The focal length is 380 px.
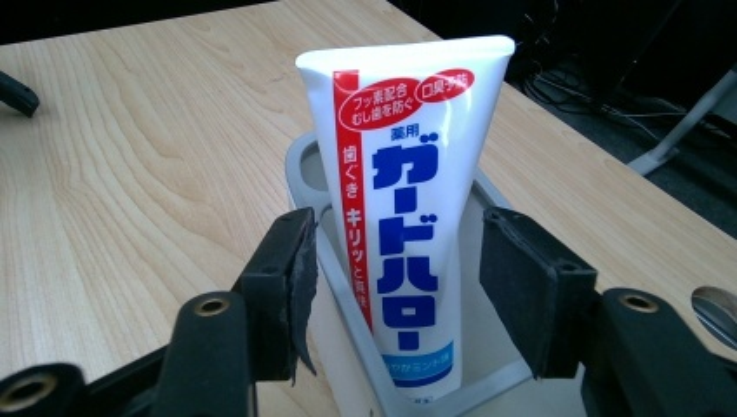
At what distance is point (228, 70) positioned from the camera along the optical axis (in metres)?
0.374

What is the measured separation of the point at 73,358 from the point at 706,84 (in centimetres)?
220.7

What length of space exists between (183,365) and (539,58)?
202.3cm

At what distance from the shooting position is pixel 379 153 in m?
0.089

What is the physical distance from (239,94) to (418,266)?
12.24 inches

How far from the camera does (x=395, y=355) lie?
112mm

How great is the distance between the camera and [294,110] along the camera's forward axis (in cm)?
34.7

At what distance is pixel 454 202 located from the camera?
92 millimetres

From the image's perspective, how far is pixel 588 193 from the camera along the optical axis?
12.84 inches

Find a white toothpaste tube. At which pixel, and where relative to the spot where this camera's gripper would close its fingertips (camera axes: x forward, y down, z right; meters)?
(402, 209), offset (-0.019, -0.008, 0.000)

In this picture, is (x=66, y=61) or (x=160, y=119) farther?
(x=66, y=61)

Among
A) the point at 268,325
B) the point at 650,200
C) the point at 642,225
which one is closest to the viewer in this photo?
the point at 268,325

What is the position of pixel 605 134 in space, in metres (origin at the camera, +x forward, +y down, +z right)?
(1.543, -0.309, 0.984)

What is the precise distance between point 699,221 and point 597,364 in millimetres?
352

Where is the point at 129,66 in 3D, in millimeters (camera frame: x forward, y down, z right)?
(358, -136, -227)

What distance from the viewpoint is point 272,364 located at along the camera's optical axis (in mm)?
72

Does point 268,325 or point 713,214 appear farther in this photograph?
point 713,214

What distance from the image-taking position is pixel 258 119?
33.3 cm
